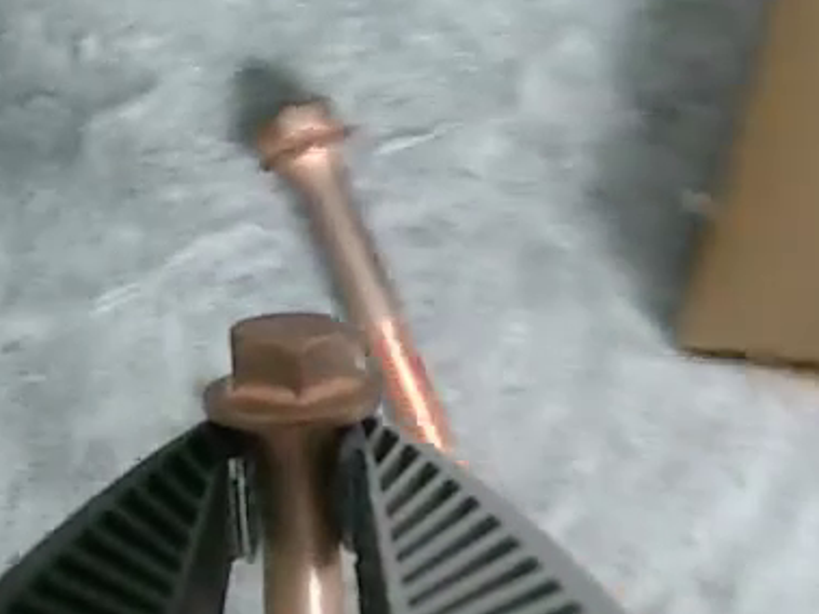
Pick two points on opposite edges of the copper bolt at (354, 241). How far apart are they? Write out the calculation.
True span: about 6.9 cm
Endpoints: (284, 106), (444, 413)
Apparent span = sqrt((444 - 284)^2 + (413 - 106)^2) = 346 px
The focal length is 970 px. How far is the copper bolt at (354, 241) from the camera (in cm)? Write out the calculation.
Distance from the camera = focal length * true span / apparent span = 970 * 6.9 / 346 = 19.3 cm
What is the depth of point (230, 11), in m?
0.19
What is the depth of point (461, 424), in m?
0.20
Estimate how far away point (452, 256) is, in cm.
20.1
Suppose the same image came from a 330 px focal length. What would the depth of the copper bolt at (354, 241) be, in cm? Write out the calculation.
Distance from the camera = focal length * true span / apparent span = 330 * 6.9 / 346 = 6.6 cm
